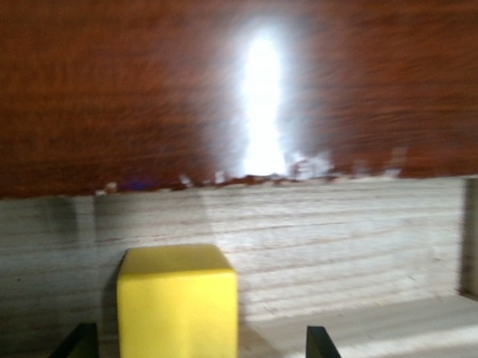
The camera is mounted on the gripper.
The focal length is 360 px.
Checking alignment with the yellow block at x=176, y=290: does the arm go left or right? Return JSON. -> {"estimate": "left"}
